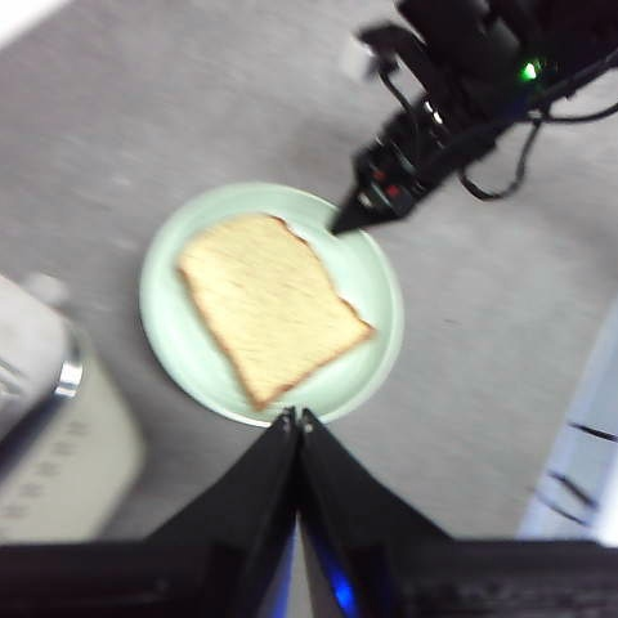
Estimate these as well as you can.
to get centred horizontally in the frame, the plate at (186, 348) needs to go right.
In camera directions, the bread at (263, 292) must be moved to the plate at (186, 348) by 6.4 cm left, 4.7 cm down and 1.6 cm back.
